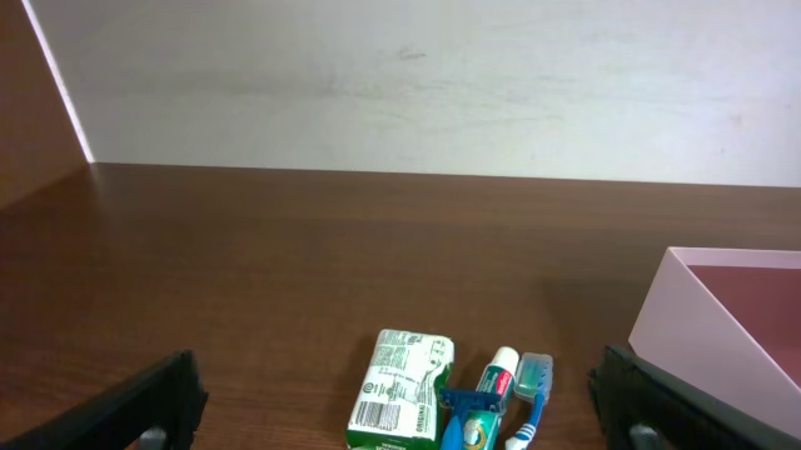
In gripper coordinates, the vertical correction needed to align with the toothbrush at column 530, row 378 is 5.8 inches down.
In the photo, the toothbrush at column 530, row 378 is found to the right of the gripper.
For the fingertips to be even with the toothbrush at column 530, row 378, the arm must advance 5.4 inches.
